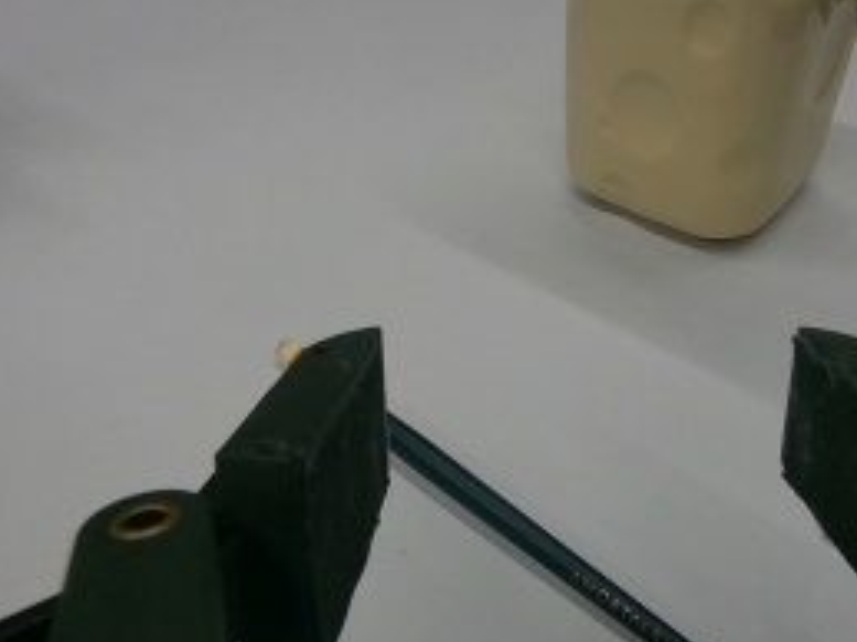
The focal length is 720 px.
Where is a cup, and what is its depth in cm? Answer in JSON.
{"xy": [709, 77], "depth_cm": 21.2}
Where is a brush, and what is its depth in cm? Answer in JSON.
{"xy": [554, 554], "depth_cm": 16.5}
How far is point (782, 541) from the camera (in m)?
0.171
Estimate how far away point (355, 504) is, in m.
0.083
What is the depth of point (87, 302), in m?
0.242
